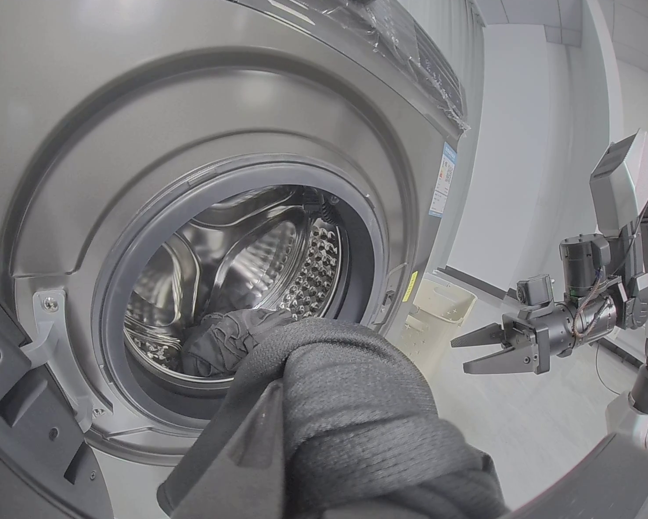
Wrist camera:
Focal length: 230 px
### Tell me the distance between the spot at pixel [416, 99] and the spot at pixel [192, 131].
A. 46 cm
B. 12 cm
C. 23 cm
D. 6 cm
C

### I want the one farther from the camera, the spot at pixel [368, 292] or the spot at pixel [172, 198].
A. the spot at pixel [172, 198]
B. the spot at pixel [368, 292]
B

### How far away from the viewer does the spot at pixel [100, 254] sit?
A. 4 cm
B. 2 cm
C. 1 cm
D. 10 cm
D

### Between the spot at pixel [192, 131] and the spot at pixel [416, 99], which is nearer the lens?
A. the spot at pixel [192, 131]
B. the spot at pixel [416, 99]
A

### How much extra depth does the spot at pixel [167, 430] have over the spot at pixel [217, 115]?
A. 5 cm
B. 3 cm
A

